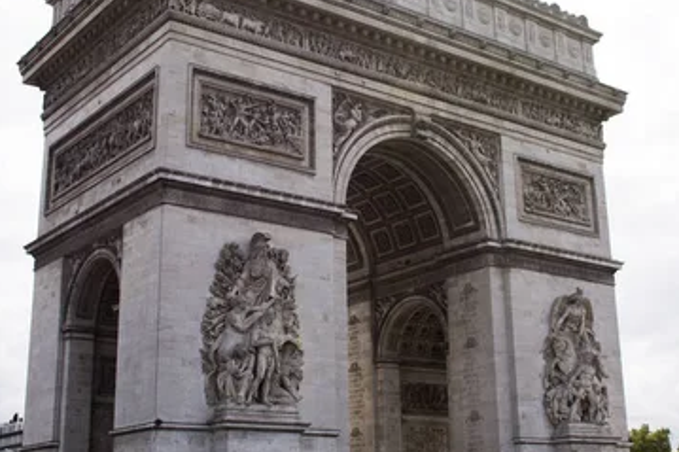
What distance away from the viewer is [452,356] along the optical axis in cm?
3333

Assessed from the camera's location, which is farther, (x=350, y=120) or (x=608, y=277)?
(x=608, y=277)

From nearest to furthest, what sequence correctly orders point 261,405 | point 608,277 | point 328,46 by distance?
point 261,405 → point 328,46 → point 608,277

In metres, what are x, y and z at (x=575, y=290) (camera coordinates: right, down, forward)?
(7.55, 2.05, 34.31)

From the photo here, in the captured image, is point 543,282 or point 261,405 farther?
point 543,282

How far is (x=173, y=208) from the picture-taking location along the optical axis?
85.3ft

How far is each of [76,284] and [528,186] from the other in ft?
47.2

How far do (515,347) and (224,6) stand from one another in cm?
1305

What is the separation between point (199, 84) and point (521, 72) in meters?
11.9

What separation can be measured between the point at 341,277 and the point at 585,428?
9398mm

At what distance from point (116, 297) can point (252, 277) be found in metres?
6.02

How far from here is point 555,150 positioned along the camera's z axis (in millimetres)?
35705

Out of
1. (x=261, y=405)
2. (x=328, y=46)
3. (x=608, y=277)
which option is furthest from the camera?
(x=608, y=277)

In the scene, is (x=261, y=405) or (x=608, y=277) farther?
(x=608, y=277)

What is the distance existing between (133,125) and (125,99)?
40.5 inches

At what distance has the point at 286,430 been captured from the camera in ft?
85.1

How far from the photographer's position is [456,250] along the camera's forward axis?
110ft

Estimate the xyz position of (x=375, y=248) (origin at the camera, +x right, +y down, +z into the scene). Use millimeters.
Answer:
(1248, 782, 37354)

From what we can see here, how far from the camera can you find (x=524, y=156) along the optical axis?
3462cm

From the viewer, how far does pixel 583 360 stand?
33.5 m

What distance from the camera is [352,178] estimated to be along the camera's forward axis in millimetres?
35403

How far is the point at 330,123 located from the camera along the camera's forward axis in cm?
2968

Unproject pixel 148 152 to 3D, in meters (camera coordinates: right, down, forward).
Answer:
(-4.80, -1.86, 27.16)
